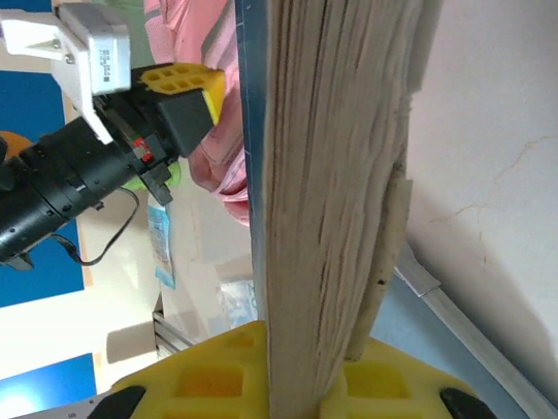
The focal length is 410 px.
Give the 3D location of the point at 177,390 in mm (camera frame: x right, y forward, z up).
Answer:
(-17, 71, -31)

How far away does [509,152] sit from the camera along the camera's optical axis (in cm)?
23.5

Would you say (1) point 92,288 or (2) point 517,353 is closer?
(2) point 517,353

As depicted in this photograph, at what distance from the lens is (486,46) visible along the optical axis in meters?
0.237

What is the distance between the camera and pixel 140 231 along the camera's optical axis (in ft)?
2.768

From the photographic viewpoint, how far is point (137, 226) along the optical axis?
839mm

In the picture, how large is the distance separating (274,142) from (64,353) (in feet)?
2.831

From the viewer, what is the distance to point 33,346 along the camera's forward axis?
73.6cm

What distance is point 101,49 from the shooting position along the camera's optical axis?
224mm

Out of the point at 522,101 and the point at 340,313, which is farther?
the point at 522,101

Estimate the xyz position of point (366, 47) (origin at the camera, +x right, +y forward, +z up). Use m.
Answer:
(0.012, 0.053, 0.021)

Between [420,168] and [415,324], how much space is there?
10.7 cm

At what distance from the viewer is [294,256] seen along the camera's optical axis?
6.0 centimetres

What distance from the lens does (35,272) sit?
737 mm

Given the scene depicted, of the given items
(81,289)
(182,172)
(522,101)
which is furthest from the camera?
(81,289)

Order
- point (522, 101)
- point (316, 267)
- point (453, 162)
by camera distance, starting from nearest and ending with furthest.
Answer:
point (316, 267)
point (522, 101)
point (453, 162)

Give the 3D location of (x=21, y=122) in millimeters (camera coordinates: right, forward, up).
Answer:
(-464, 726, 157)

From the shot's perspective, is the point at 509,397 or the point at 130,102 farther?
the point at 130,102

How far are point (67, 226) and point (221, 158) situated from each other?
52.0cm

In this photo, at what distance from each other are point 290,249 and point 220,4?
15.14 inches

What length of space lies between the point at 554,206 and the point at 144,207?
29.89 inches

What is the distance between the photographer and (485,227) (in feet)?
0.827

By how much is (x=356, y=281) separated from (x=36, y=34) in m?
0.250
